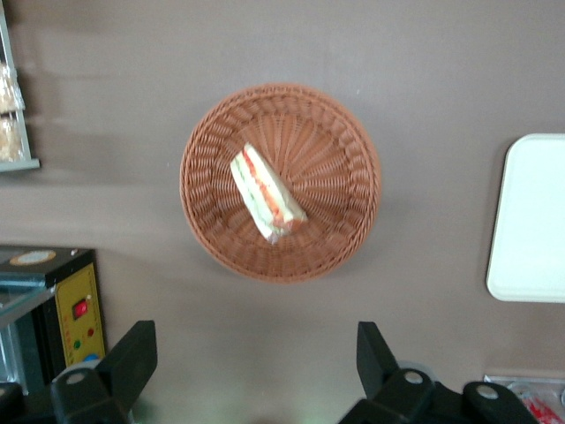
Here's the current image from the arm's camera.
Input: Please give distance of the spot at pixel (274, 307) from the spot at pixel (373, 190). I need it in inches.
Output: Approx. 10.8 in
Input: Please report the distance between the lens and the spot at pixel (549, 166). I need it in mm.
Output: Approx. 512 mm
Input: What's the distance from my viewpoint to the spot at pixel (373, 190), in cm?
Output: Approx. 48.6 cm
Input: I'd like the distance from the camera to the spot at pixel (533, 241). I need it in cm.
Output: Approx. 54.1 cm
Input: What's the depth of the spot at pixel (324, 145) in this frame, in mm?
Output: Approx. 521 mm
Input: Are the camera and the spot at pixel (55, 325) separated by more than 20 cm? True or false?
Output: True
